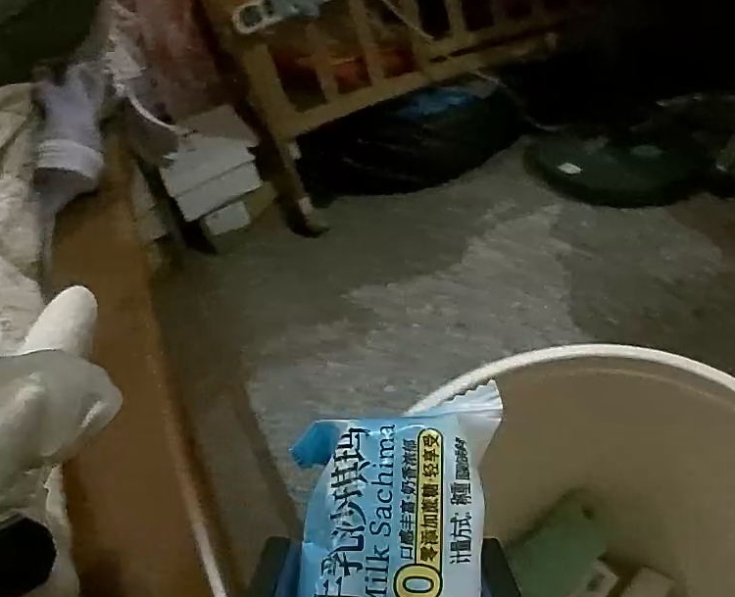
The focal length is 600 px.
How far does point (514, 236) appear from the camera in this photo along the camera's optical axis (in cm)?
100.9

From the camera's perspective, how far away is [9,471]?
12.7 cm

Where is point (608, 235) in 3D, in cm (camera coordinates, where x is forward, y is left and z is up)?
(95.4, -39.8, 11.5)

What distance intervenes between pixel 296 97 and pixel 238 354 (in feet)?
1.530

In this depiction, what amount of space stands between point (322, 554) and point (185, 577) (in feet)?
0.378

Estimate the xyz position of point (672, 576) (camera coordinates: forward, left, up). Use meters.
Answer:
(0.378, -0.233, -0.200)

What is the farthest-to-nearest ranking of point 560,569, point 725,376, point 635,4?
1. point 635,4
2. point 560,569
3. point 725,376

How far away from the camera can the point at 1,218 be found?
0.374 metres

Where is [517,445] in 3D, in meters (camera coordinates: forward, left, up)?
(0.349, -0.091, -0.087)

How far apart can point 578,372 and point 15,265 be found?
37.4cm

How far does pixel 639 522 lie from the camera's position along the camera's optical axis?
37.7cm

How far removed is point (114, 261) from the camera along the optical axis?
1.245ft

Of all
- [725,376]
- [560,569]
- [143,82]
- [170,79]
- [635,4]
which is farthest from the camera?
[170,79]

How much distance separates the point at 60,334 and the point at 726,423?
12.55 inches

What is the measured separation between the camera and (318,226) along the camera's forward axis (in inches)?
44.99

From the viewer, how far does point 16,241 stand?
0.384 m

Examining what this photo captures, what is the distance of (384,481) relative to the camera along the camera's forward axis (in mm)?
110

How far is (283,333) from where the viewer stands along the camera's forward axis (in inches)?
38.21

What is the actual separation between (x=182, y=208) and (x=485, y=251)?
0.567m

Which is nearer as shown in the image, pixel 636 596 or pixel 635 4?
pixel 636 596

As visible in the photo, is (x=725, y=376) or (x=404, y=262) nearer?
(x=725, y=376)

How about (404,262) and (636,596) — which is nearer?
(636,596)

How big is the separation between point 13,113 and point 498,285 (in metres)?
0.715
